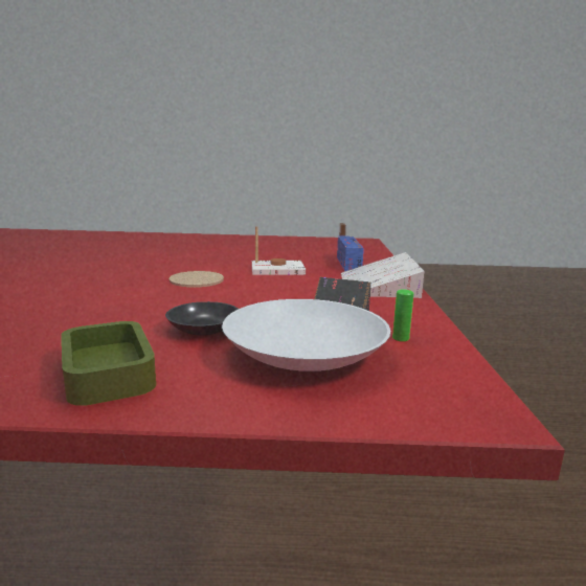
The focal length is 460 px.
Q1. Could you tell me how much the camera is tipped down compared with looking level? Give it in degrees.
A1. About 17°

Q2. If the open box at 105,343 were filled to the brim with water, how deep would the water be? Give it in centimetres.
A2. About 2.0cm

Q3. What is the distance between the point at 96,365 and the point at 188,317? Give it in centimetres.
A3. About 14.7cm

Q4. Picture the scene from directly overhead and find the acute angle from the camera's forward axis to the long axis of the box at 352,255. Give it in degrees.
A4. About 2°

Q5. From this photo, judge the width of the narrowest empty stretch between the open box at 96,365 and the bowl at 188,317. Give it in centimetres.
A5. About 3.9cm

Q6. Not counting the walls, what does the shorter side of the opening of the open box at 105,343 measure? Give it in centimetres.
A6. About 5.7cm

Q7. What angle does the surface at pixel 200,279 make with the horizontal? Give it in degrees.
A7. About 1°

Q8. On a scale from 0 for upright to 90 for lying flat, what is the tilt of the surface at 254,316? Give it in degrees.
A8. About 43°

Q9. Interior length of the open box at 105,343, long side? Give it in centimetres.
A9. About 9.6cm

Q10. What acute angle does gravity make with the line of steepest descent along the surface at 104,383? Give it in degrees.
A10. About 0°

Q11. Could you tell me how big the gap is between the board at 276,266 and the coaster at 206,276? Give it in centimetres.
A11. About 5.3cm

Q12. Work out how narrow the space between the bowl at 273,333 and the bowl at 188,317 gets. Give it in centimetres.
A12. About 1.1cm

